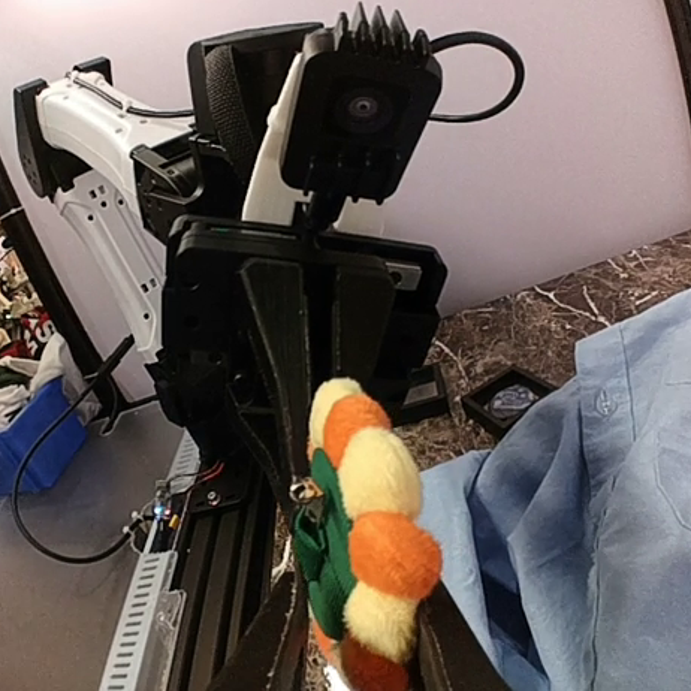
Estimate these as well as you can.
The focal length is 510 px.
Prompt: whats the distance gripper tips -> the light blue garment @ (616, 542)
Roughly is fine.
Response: 14cm.

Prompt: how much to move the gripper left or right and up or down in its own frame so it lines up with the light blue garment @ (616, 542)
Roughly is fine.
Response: Right by 10cm; down by 7cm.

